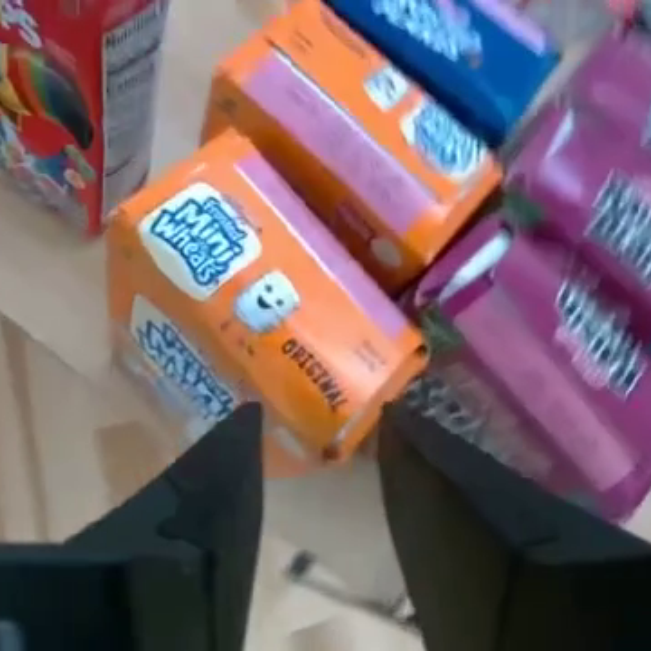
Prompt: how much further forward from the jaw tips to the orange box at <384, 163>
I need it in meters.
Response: Approximately 0.053 meters.

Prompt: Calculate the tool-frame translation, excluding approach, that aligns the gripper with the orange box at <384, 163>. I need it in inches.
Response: 0.7 inches to the right, 1.7 inches up.

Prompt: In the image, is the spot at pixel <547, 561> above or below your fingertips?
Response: Below.

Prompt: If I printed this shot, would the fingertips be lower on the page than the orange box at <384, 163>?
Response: Yes.

